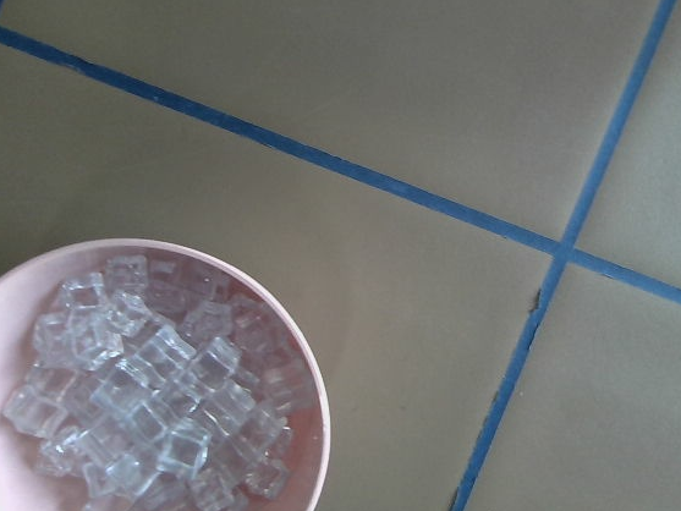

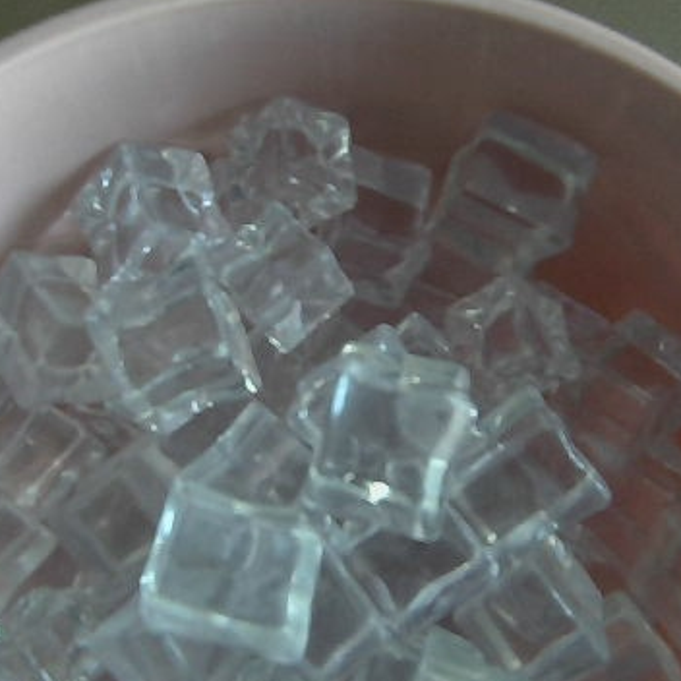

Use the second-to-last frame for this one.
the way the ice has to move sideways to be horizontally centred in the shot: right.
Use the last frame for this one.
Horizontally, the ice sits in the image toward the left.
